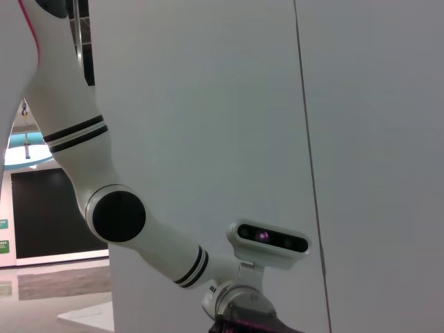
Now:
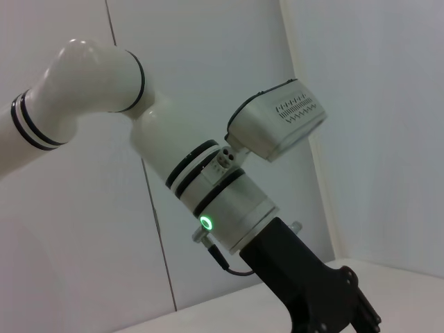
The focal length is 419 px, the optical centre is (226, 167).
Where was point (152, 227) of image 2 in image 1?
[317, 267]
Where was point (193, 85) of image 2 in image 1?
[382, 119]
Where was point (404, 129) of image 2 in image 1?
out of view
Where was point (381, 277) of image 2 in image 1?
out of view
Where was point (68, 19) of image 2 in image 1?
[260, 48]
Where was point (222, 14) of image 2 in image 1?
[427, 40]
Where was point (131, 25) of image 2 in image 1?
[321, 54]
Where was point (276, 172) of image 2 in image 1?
out of view
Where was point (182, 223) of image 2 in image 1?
[350, 270]
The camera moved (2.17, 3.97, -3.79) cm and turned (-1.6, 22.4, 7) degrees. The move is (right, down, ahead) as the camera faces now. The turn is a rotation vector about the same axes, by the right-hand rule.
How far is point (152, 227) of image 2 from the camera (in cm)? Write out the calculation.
In image 1: (317, 267)
Lens distortion: small
Corrected for the turn = (317, 267) rotated by (1.6, -22.4, -7) degrees = (162, 252)
Parallax in y = 252 - 227 = 25 px
Pixels from centre = 252 - 167 = 85 px
Depth = (focal length · move down - pixels from centre · move ahead) / parallax = (419 · 3.97 - 85 · (-3.79)) / 25 = (1663.43 - (-322.15)) / 25 = 1985.58 / 25 = 79.4 cm
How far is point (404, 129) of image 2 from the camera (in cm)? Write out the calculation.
In image 1: out of view, so can't triangulate
Depth ≈ 67.3 cm
